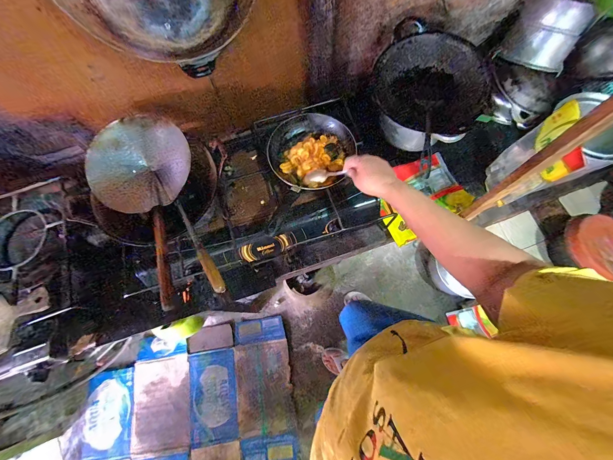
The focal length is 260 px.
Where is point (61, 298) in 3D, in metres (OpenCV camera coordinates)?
(-0.633, 0.176, 0.676)

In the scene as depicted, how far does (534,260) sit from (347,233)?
1.591 ft

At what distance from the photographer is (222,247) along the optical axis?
28.28 inches

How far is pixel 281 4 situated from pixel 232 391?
4.863 ft

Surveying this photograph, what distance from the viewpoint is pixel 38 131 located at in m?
0.715

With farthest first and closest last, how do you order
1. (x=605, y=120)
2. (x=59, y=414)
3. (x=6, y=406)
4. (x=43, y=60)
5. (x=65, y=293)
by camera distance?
(x=59, y=414), (x=6, y=406), (x=65, y=293), (x=43, y=60), (x=605, y=120)

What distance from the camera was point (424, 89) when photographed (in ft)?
2.498

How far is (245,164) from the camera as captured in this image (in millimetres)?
785

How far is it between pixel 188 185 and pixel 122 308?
41.5 cm

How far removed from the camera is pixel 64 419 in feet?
3.844

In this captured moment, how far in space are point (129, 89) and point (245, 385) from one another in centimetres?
126.8

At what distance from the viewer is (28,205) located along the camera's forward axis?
2.486 feet

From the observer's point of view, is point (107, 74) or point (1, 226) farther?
point (1, 226)

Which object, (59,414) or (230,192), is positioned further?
(59,414)

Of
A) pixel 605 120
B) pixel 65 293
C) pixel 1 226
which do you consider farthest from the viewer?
pixel 1 226

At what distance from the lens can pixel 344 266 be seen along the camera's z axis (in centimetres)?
140.0

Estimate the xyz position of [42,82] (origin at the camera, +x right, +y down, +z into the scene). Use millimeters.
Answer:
(-630, -352, 624)

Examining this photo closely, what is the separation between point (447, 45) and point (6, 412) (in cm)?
200.7

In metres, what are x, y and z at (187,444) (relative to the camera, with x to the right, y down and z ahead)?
(-0.537, 0.964, 1.177)

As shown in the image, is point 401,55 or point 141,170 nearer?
point 141,170

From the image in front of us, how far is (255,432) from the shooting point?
118.7cm

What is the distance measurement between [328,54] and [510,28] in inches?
25.44

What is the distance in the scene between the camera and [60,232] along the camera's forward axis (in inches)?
27.64
